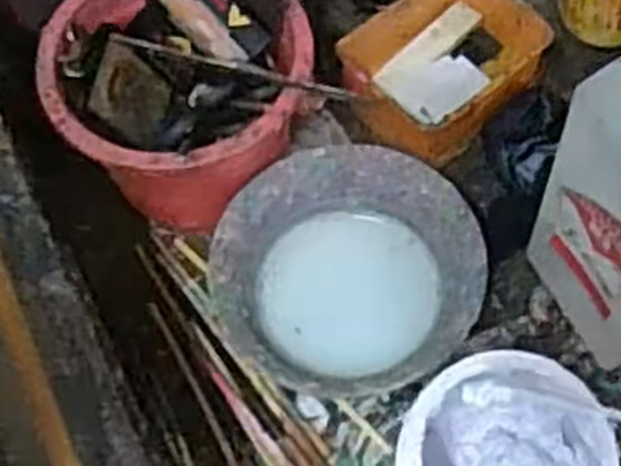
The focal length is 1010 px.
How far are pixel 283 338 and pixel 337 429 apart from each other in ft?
0.204

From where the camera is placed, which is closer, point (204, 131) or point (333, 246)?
point (204, 131)

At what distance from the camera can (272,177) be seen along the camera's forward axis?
626 millimetres

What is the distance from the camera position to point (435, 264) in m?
0.645

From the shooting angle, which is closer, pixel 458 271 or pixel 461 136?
pixel 458 271

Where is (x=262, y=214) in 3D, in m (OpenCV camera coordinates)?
(-0.029, -0.012, 0.627)

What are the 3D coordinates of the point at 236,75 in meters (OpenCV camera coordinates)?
(-0.041, -0.089, 0.576)

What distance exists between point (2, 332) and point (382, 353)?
23.3cm

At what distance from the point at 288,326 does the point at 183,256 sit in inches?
3.67

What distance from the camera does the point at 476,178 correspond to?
67.3 centimetres

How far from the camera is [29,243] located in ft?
1.665

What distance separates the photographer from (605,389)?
2.035ft

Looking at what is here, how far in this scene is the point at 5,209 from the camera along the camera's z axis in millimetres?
514

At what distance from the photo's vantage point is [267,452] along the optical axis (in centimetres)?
59.9

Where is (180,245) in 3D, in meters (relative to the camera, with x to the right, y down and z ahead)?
(-0.083, 0.007, 0.669)

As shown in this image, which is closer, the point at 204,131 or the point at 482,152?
the point at 204,131

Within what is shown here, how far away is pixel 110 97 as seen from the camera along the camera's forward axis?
617 millimetres

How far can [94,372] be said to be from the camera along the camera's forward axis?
479mm

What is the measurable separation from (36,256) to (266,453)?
182 millimetres

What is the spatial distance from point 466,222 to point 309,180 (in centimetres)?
10.2

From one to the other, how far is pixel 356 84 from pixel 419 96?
2.38 inches
